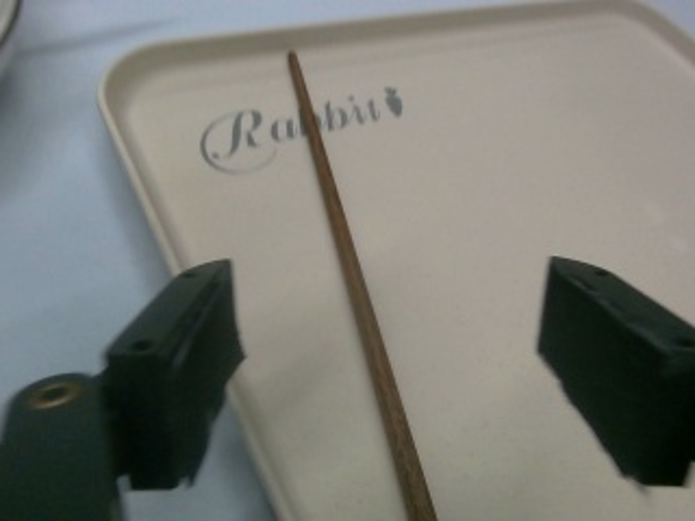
<question>Distance of the surface at (140, 57) from the lens?</question>
<answer>about 18.9 centimeters</answer>
<question>please estimate depth for the surface at (589, 198)</question>
<answer>about 22.4 centimeters</answer>
<question>I'm wondering how far the surface at (320, 213) is from the surface at (342, 42).</question>
<answer>about 10.8 centimeters</answer>
<question>Is the surface at (320, 213) farther from the camera than the surface at (398, 400), or is it the other way around?</question>
<answer>the surface at (320, 213)</answer>
<question>between the surface at (457, 27) and the surface at (244, 222) which is further from camera</question>
<answer>the surface at (457, 27)</answer>
<question>From this vantage point, how far off is the surface at (342, 42)?</question>
<answer>about 23.6 centimeters</answer>
<question>Could you tell me how far apart the surface at (244, 222) and the surface at (457, 27) really are?</question>
<answer>about 18.6 centimeters</answer>
